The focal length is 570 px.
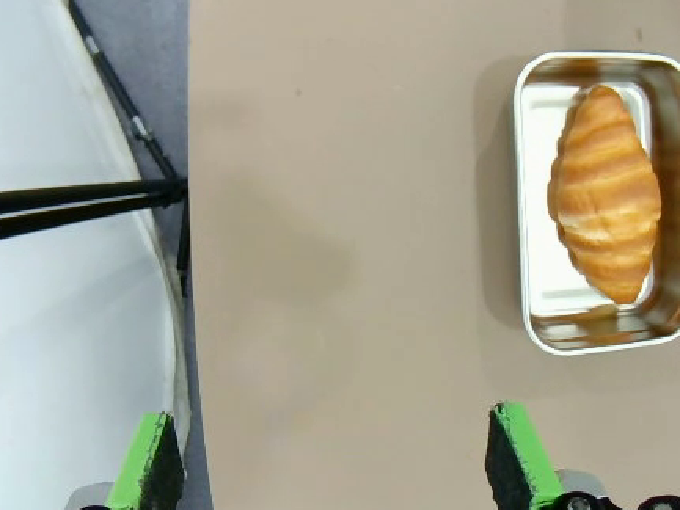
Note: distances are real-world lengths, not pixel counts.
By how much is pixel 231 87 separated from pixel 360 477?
30.0cm

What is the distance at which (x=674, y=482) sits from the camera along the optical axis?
40.1 cm

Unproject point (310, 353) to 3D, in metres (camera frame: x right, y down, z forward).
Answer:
(-0.021, 0.070, 0.397)

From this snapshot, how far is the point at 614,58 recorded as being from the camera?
1.023ft

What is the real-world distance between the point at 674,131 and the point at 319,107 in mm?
240

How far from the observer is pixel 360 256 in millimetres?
385

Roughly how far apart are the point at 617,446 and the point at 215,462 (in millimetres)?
318

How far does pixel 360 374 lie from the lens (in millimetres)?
398

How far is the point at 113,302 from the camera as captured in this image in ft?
3.309

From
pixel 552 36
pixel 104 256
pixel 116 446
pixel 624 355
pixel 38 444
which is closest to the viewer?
pixel 552 36

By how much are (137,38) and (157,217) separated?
0.410 metres

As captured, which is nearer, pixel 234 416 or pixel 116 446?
pixel 234 416

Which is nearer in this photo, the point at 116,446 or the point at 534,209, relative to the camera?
the point at 534,209

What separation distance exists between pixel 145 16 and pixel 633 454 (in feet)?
4.046

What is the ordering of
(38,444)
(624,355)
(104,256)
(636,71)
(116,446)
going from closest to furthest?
(636,71), (624,355), (38,444), (116,446), (104,256)

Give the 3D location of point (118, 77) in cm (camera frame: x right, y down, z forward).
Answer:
(-49.8, -40.0, 117.8)

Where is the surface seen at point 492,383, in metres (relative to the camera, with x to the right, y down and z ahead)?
(0.110, 0.093, 0.395)

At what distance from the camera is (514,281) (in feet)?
1.254

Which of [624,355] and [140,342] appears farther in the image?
[140,342]

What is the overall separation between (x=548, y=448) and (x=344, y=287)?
0.201 m

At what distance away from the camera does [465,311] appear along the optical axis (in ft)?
1.271

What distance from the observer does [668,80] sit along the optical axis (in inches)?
12.31

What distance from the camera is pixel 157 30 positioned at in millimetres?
1163
